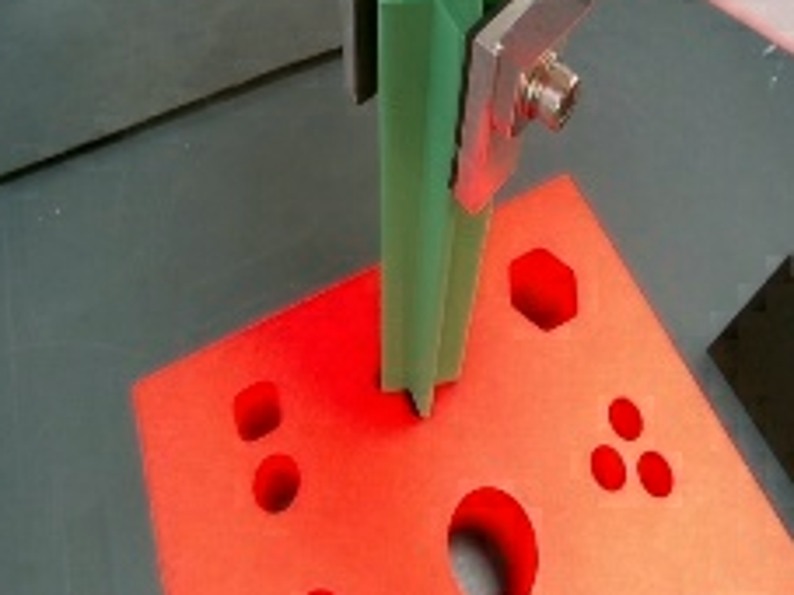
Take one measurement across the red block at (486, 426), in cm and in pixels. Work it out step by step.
True span ≈ 24.7 cm
Opposite edges: (141, 426), (718, 426)
Span in pixels = 718 - 141 = 577 px
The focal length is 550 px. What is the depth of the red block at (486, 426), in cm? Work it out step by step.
Depth = focal length × true span / span in pixels = 550 × 24.7 / 577 = 23.5 cm
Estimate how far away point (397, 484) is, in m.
0.22
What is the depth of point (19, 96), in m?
0.34
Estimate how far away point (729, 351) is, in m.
0.29
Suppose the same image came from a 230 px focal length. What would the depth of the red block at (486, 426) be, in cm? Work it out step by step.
Depth = focal length × true span / span in pixels = 230 × 24.7 / 577 = 9.8 cm
